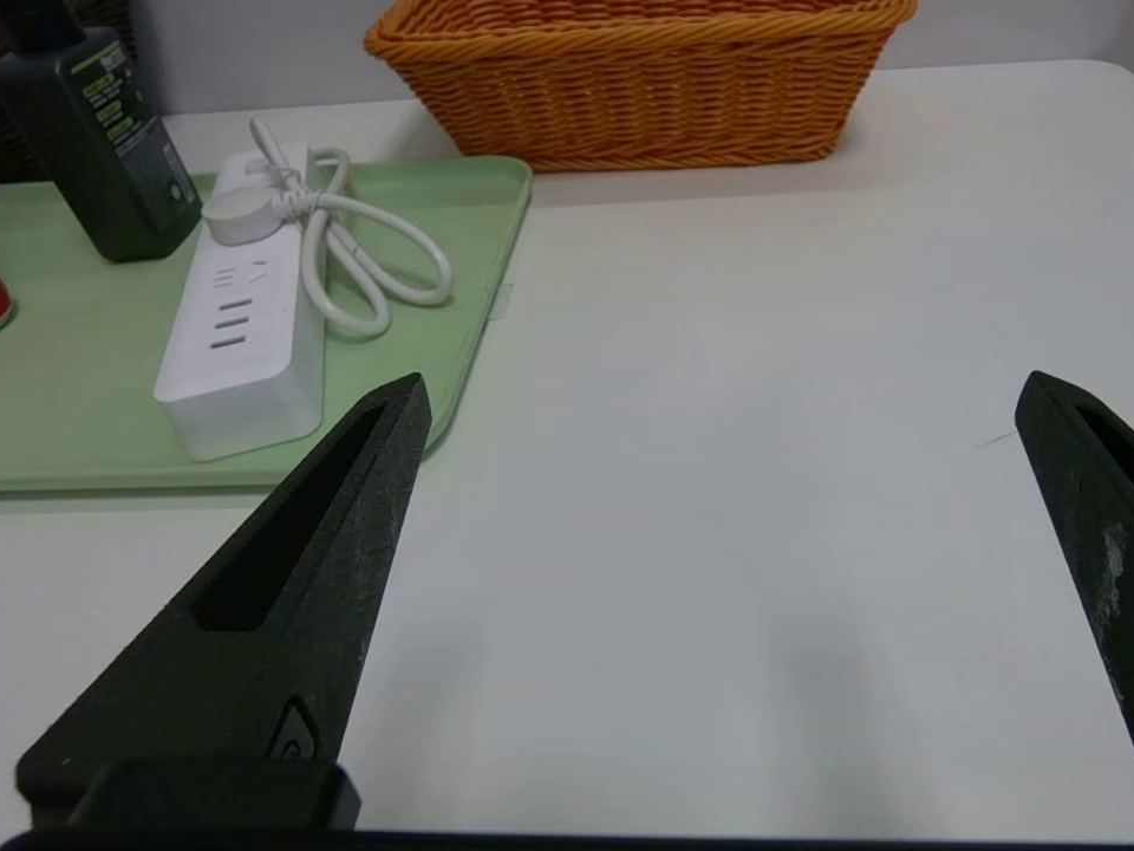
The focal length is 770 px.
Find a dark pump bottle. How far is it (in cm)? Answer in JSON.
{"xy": [63, 80], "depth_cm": 34.9}
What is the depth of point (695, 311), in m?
0.342
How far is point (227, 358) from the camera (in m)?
0.283
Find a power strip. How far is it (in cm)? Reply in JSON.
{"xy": [241, 368], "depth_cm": 27.8}
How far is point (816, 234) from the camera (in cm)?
38.6
